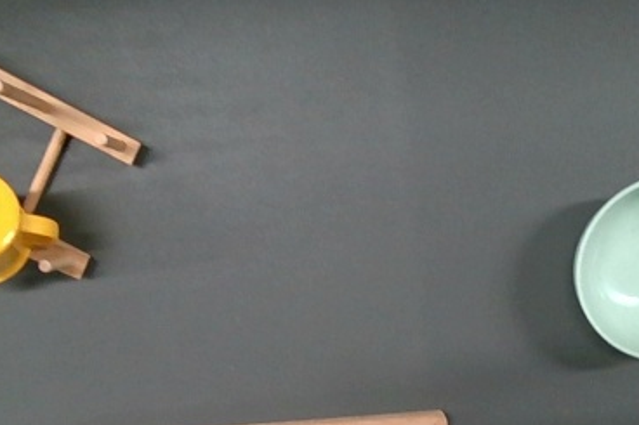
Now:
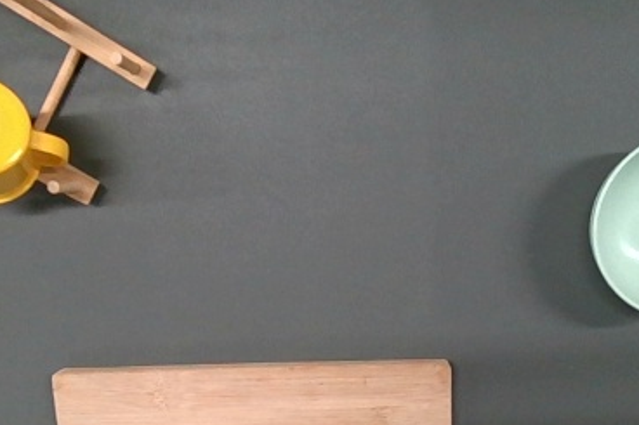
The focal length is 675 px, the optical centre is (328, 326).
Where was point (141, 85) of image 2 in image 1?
[127, 161]
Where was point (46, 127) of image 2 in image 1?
[35, 207]
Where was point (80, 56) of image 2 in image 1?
[66, 136]
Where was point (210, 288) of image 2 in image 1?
[204, 353]
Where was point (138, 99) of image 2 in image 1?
[124, 174]
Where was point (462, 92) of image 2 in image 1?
[440, 150]
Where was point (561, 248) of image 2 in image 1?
[548, 295]
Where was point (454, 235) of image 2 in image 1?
[441, 288]
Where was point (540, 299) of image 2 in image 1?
[531, 345]
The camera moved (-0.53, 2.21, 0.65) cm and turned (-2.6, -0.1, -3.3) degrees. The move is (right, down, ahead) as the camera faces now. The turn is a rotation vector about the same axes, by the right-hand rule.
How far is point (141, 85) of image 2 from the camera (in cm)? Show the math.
Same point in image 1: (127, 161)
Lens distortion: small
Corrected for the turn = (127, 161) rotated by (2.6, 0.1, 3.3) degrees = (137, 117)
Disparity in y = 117 - 85 = 32 px
Pixels from centre = 117 - 326 = -209 px
Depth = (focal length * move down - pixels from centre * move ahead) / disparity = (675 * 2.21 - (-209) * 0.65) / 32 = (1491.75 - (-135.85)) / 32 = 1627.6 / 32 = 50.9 cm
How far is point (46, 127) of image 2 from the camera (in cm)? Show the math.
Same point in image 1: (35, 207)
Lens distortion: small
Corrected for the turn = (35, 207) rotated by (2.6, 0.1, 3.3) degrees = (42, 158)
Disparity in y = 158 - 127 = 31 px
Pixels from centre = 158 - 326 = -168 px
Depth = (focal length * move down - pixels from centre * move ahead) / disparity = (675 * 2.21 - (-168) * 0.65) / 31 = (1491.75 - (-109.2)) / 31 = 1600.95 / 31 = 51.6 cm
